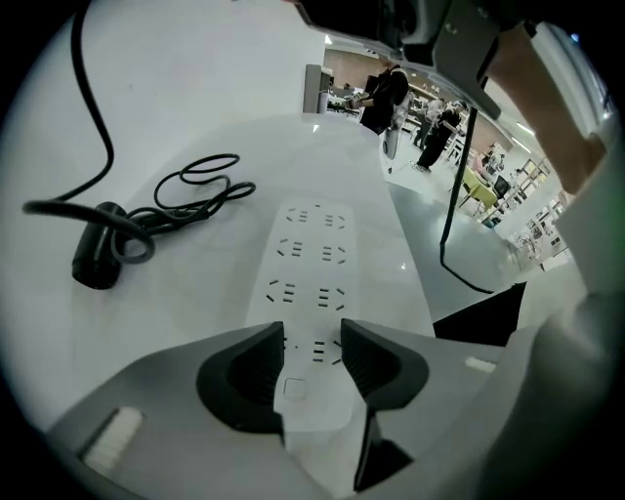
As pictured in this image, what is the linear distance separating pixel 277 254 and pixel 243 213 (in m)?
0.087

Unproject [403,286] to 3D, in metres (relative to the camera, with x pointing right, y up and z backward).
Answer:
(0.113, -0.043, -0.156)

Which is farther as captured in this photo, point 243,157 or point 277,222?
point 243,157

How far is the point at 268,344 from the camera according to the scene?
0.075 m

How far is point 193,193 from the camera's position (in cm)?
20.7

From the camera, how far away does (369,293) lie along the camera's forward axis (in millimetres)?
148

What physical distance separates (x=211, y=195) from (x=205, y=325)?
0.645ft

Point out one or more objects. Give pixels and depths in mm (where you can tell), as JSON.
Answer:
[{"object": "black hair dryer", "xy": [95, 260]}, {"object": "black cable", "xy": [452, 209]}, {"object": "white power strip", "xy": [310, 258], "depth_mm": 139}]

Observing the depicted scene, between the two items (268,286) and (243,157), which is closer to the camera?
(268,286)

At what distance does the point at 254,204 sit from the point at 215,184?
0.343 feet

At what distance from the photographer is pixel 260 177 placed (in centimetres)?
23.5

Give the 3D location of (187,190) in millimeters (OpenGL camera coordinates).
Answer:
(-219, 107, -207)

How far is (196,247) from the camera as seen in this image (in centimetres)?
15.5

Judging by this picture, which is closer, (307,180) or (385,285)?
(385,285)

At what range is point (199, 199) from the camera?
0.663ft

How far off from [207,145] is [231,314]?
0.432 m

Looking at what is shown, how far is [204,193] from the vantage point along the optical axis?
20.9 cm

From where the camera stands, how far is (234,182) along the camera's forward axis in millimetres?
224
